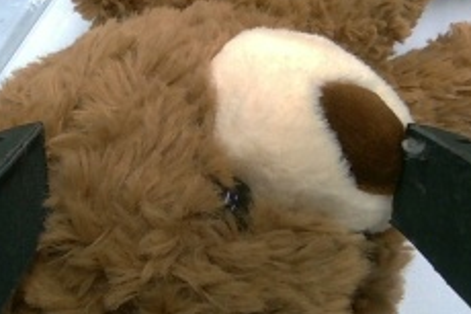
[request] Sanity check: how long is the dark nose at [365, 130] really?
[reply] 2.2 cm
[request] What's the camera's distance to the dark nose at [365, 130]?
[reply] 8.7 cm
